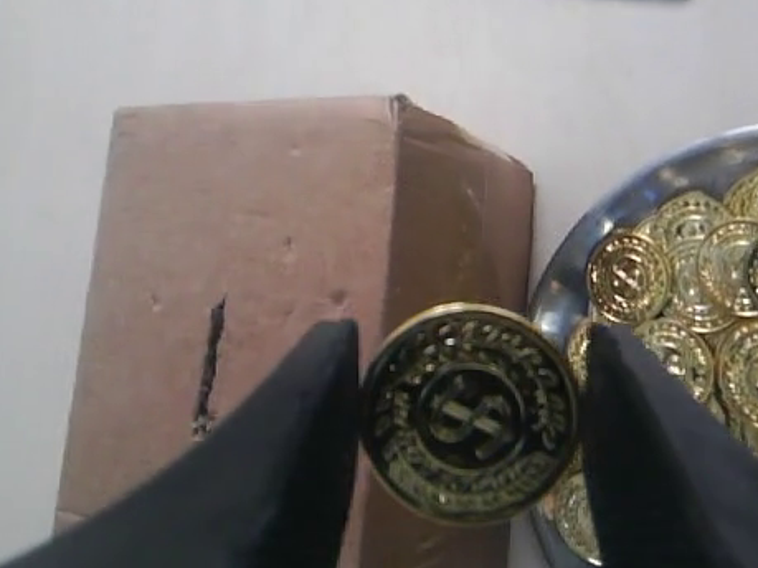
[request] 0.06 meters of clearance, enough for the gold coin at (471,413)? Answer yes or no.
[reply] yes
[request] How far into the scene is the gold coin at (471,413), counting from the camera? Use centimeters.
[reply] About 11.1 centimeters.
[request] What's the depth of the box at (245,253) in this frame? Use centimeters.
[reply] About 27.5 centimeters.
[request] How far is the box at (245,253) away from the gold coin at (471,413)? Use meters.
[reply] roughly 0.180 meters
